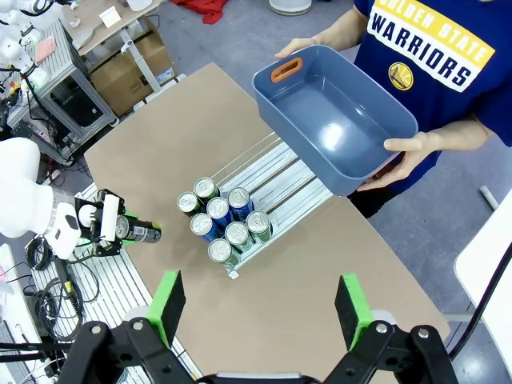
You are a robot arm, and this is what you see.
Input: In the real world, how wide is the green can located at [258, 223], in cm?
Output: 4.7
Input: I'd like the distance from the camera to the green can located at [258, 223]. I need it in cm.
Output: 62.9
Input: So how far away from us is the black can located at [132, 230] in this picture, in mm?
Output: 576
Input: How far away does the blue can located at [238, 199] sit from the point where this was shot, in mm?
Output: 652
